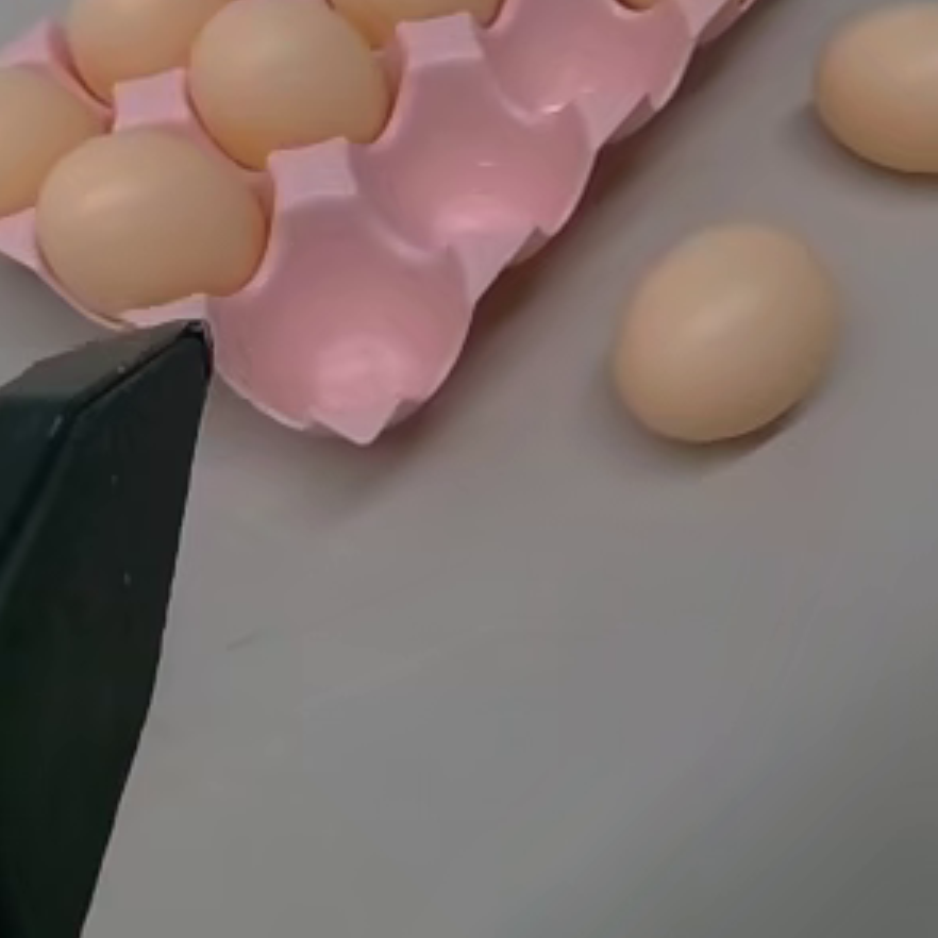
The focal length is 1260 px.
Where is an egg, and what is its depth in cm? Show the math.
Pixel: (732, 327)
Edge pixels: (641, 421), (812, 249)
Apparent span = √((812 - 641)² + (421 - 249)²) = 243 px
Real span ≈ 4.5 cm
Distance = focal length · real span / apparent span = 1260 · 4.5 / 243 = 23.3 cm
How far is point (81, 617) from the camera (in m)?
0.073
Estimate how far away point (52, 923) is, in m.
0.070
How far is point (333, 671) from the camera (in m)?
0.211
